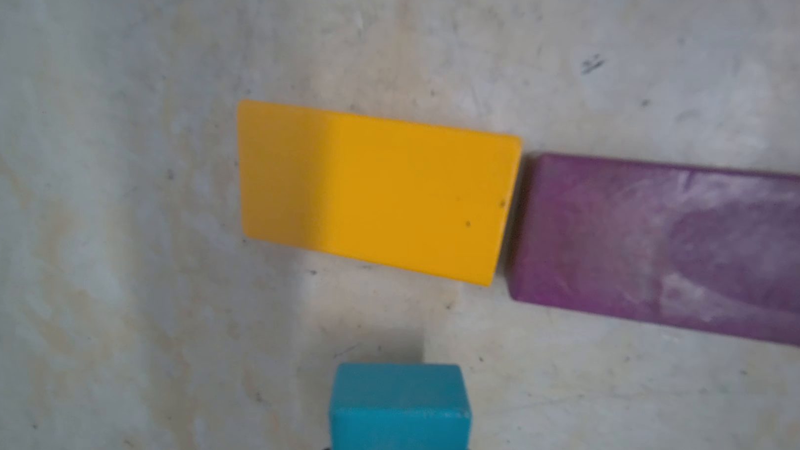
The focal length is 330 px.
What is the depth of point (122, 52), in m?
0.09
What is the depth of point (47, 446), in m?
0.15
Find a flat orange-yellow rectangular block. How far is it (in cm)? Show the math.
Position in the image: (374, 192)
Edge pixels: (239, 173), (508, 212)
Size in the image = √((508 − 239)² + (212 − 173)²) = 272 px
Physical size ≈ 5.9 cm
Depth = focal length × physical size / size in the image = 330 × 5.9 / 272 = 7.2 cm
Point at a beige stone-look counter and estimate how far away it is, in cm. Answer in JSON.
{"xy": [107, 316], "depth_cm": 11.8}
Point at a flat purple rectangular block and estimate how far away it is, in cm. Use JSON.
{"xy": [671, 249], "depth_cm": 6.3}
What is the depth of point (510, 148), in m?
0.06
